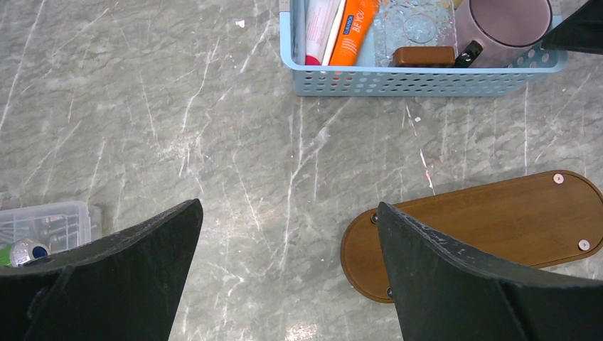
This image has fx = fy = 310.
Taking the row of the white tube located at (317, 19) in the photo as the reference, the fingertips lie below it.
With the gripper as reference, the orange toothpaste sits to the right.
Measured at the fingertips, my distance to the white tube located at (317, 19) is 310 millimetres.
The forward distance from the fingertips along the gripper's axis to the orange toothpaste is 295 millimetres.
